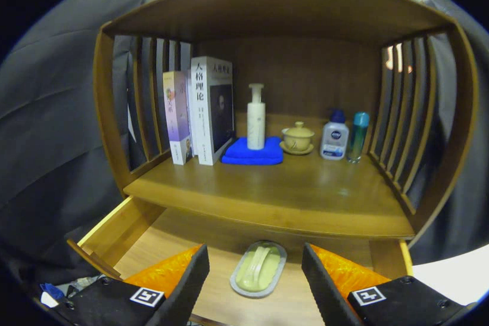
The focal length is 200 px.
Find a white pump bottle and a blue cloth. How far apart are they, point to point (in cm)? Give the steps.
White pump bottle: at (255, 116), depth ~ 43.0 cm
Blue cloth: at (254, 154), depth ~ 41.7 cm
Gap in the image plane ~ 10.1 cm
Depth gap = 43.0 - 41.7 = 1.3 cm
Total distance = sqrt(gap in the image plane**2 + depth gap**2) = sqrt(10.1**2 + 1.3**2) = 10.2 cm
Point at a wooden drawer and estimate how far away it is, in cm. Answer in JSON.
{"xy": [129, 229], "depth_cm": 31.0}
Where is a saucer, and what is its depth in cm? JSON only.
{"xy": [304, 152], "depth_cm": 45.6}
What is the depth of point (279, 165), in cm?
41.5
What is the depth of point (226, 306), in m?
0.225
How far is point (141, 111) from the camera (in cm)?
33.7
